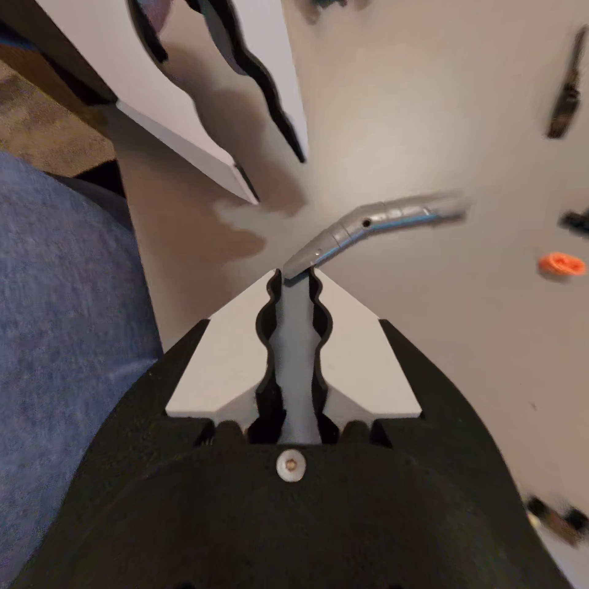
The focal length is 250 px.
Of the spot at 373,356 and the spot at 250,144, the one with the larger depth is the spot at 250,144.
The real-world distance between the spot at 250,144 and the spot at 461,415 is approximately 18.3 cm.
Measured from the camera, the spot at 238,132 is 16.9 cm away.
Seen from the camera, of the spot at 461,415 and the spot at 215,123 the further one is the spot at 215,123.
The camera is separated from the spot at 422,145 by 14.8 cm.
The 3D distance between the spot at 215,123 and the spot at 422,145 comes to 13.7 cm.
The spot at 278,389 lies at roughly 15.6 cm from the camera.
